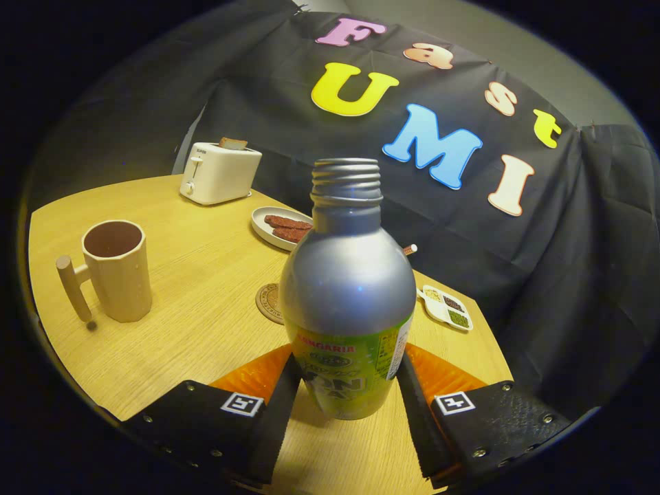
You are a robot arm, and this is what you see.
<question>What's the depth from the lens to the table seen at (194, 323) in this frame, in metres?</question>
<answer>I'd estimate 0.232m.</answer>
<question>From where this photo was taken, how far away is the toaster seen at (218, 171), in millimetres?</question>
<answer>About 490mm.</answer>
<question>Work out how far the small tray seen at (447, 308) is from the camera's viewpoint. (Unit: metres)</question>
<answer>Looks like 0.471m.</answer>
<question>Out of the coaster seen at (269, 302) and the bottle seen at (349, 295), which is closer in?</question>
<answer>Going with the bottle.</answer>
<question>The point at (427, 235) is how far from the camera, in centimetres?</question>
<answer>About 75.8cm.</answer>
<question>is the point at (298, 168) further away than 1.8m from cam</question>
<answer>no</answer>
